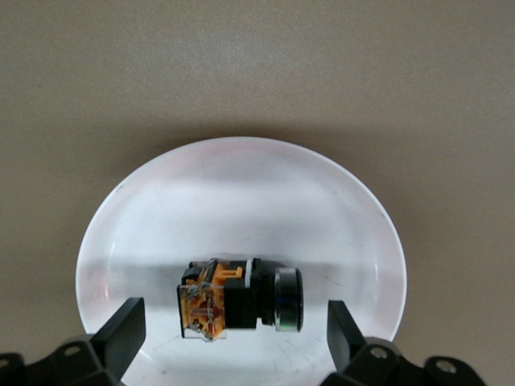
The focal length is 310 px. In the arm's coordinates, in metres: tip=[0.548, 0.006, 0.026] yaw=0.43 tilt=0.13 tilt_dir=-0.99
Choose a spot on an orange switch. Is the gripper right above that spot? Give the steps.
Orange switch: pixel (239, 295)
Spot straight below the gripper: (239, 307)
Offset right in the image ≈ 0.001 m
Offset up in the image ≈ 0.007 m
Image right, in the arm's axes = (cos(yaw), sin(yaw)) = (cos(0.43), sin(0.43)) = (0.909, 0.417)
Image up, in the arm's axes = (-sin(yaw), cos(yaw)) = (-0.417, 0.909)
Move = offset right * image right + offset up * image up = 0.001 * (0.909, 0.417) + 0.007 * (-0.417, 0.909) = (-0.002, 0.007) m
Target = tip + move = (0.548, 0.006) + (-0.002, 0.007) = (0.546, 0.013) m
Distance to move = sqrt((-0.002)^2 + 0.007^2) = 0.007 m
Lined up (within 0.02 m)? 0.007 < 0.02, so yes
